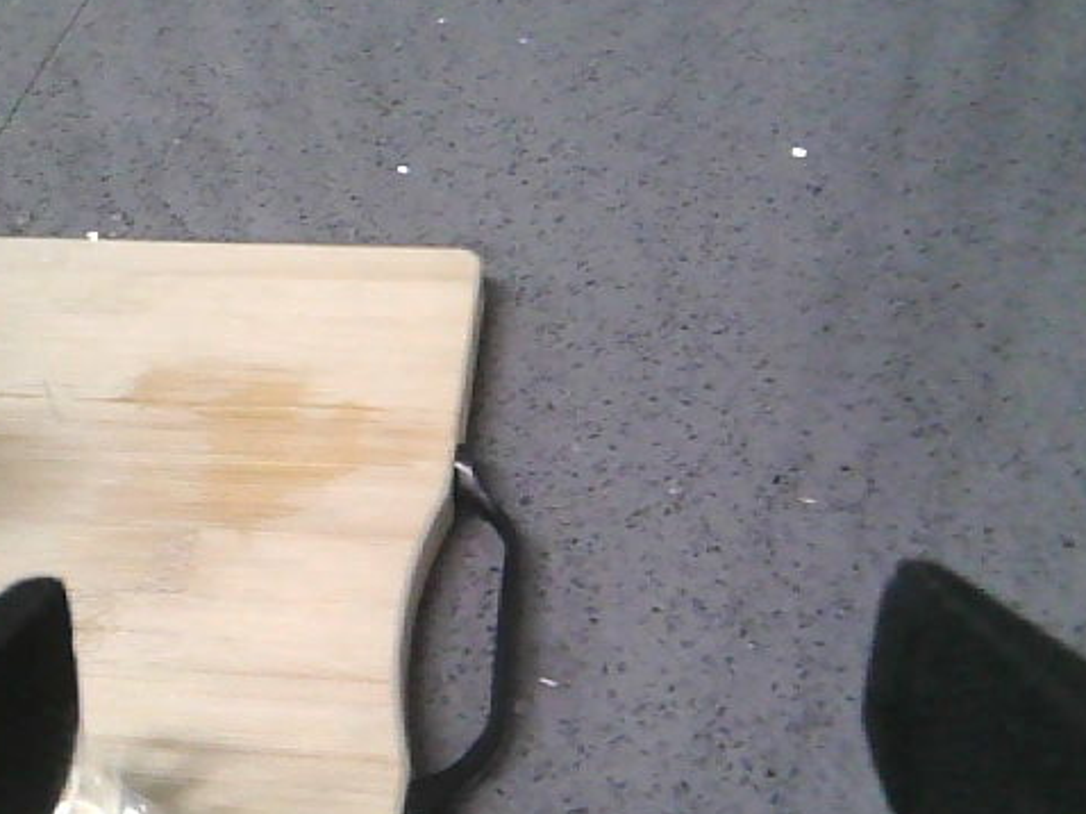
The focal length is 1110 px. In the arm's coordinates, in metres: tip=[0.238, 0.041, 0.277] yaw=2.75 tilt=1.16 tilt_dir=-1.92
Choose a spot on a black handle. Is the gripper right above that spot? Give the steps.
Black handle: pixel (507, 610)
Where the gripper would land: below the image
Error right in the image ≈ -0.012 m
Error up in the image ≈ 0.099 m
Image right, in the arm's axes = (cos(yaw), sin(yaw)) = (cos(2.75), sin(2.75)) = (-0.924, 0.382)
Image up, in the arm's axes = (-sin(yaw), cos(yaw)) = (-0.382, -0.924)
Move = error right × image right + error up × image up = -0.012 × (-0.924, 0.382) + 0.099 × (-0.382, -0.924) = (-0.027, -0.096) m
Target = tip + move = (0.238, 0.041) + (-0.027, -0.096) = (0.211, -0.055) m
Length of the move = √((-0.027)² + (-0.096)²) = 0.100 m
Lined up (within 0.02 m)? 0.100 ≥ 0.02, so no
